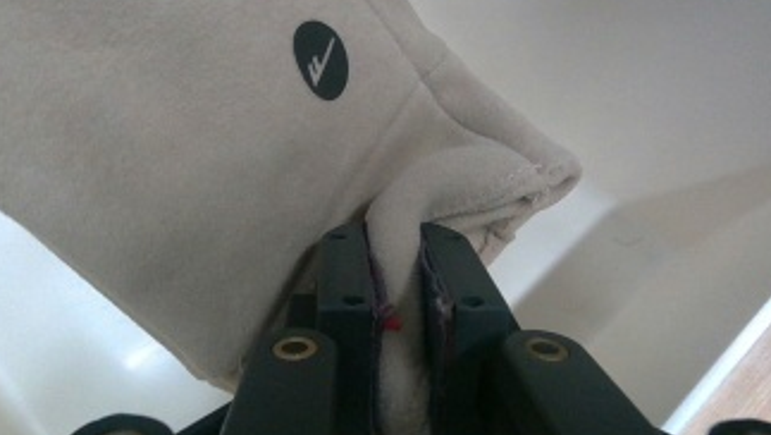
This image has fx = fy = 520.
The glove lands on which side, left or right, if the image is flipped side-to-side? Right.
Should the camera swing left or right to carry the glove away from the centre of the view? Right.
